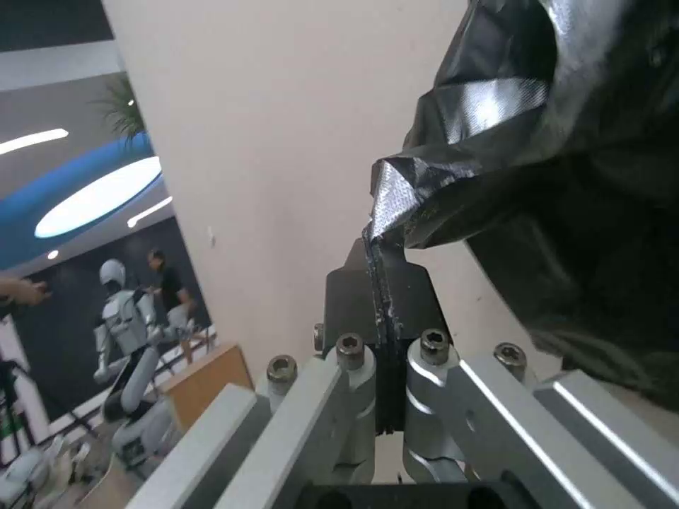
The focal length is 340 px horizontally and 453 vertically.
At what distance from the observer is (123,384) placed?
2.46 metres
